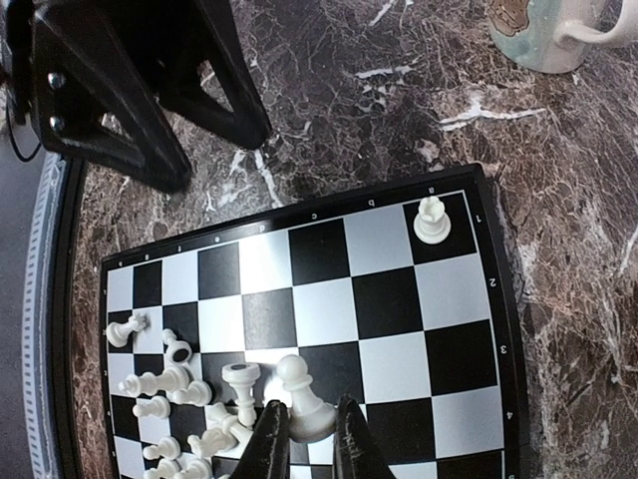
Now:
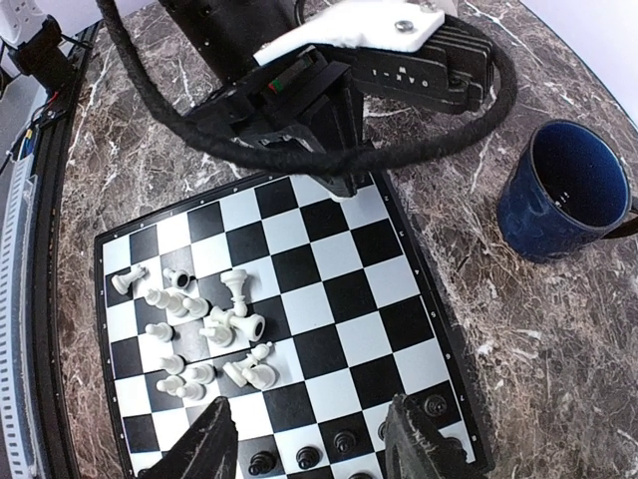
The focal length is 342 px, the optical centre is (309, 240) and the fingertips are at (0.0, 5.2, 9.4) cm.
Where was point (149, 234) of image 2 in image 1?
[153, 271]
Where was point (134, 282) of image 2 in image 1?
[134, 332]
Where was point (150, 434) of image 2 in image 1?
out of view
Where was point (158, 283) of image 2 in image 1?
[158, 343]
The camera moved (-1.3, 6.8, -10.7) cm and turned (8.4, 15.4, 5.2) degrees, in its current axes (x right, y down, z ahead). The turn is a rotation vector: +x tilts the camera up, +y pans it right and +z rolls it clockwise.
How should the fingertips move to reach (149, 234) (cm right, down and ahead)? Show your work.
Match in image 1: (153, 271)
Lens distortion: significant, but it mostly cancels in the depth
Corrected for the turn = (153, 271) rotated by (-8.4, -15.4, -5.2) degrees = (22, 356)
Parallax in x = 22 − 149 = -127 px
Pixels from centre = 22 − 309 = -287 px
Depth = (focal length × move right − pixels from centre × move ahead) ÷ parallax = (342 × (-1.3) − (-287) × (-10.7)) ÷ (-127) = (-444.6 − 3070.9) ÷ (-127) = -3515.5 ÷ (-127) = 27.7 cm
Right of the camera ≈ -14.1 cm
Down from the camera ≈ -0.5 cm
Offset = (right, down, depth) − fingertips = (-14.1, -0.5, 27.7) − (0.0, 5.2, 9.4) = (-14.1, -5.7, 18.3) cm
Is that point where the fingertips would close? no
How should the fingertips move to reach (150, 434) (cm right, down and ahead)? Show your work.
Match in image 1: out of view, so can't triangulate
Estimated depth ≈ 21.8 cm
Right of the camera ≈ -12.5 cm
Down from the camera ≈ 15.2 cm
Offset = (right, down, depth) − fingertips = (-12.5, 15.2, 21.8) − (0.0, 5.2, 9.4) = (-12.5, 10.0, 12.4) cm
Is that point where the fingertips would close? no
